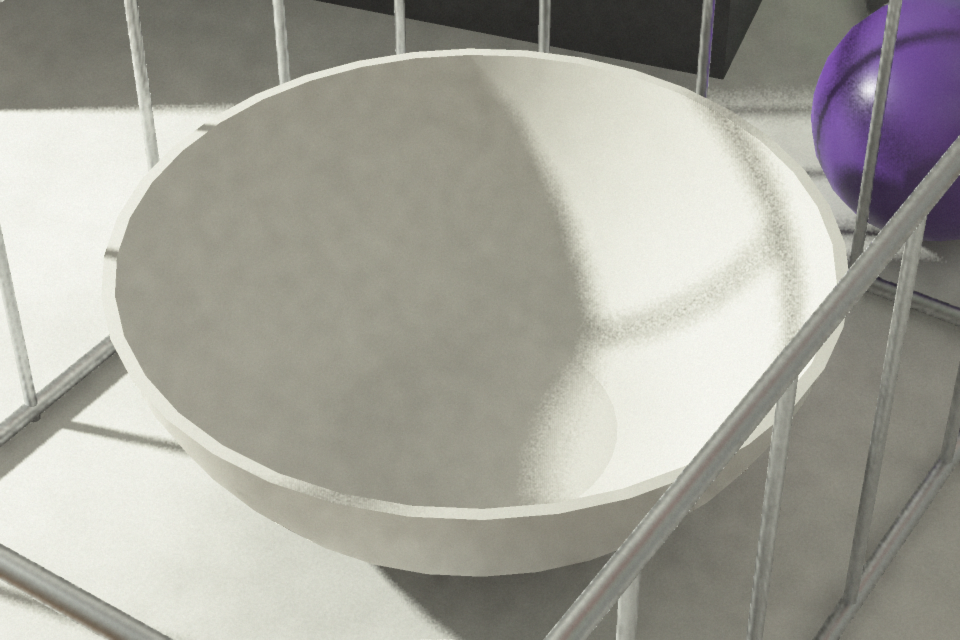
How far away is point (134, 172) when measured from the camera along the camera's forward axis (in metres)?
0.570

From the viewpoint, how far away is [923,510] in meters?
0.459

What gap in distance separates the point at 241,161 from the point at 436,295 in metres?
0.063

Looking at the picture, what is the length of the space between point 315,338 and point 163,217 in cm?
5.4

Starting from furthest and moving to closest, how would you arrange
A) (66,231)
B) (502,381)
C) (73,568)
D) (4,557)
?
(66,231), (502,381), (73,568), (4,557)

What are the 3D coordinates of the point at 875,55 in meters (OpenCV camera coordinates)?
(0.103, -0.069, 0.508)

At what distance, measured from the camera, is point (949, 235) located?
52.2cm

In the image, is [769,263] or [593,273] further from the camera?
[593,273]

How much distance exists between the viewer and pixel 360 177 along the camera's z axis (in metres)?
0.512

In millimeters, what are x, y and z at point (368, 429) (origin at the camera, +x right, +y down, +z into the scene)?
(-28, 27, 481)

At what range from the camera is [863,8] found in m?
0.637

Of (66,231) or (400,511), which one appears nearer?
(400,511)

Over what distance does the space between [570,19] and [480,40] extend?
3.1 centimetres

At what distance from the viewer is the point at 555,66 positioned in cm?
50.7

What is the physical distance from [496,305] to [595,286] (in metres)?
0.027

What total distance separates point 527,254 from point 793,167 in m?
0.081

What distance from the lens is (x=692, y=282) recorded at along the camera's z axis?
495 mm

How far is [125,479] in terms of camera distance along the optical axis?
0.474 m

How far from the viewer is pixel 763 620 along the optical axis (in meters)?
0.372

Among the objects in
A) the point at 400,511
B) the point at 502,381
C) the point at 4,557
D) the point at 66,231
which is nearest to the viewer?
the point at 4,557

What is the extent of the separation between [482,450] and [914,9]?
0.165 m

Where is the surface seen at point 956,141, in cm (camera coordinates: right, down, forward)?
(9.2, -3.4, 37.6)

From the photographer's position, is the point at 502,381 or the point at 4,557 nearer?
the point at 4,557
